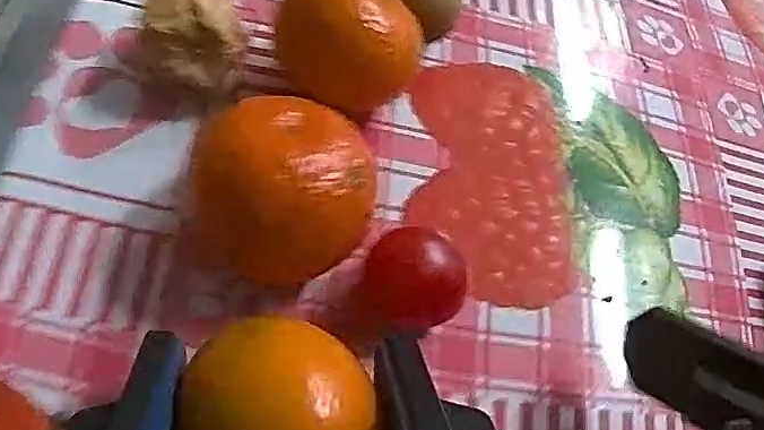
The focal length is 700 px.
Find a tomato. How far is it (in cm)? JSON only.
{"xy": [415, 277], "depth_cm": 13.9}
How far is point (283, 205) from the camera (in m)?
0.13
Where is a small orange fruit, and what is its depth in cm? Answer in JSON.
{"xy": [283, 170], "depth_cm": 13.0}
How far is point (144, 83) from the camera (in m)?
0.18
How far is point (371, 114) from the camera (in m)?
0.18
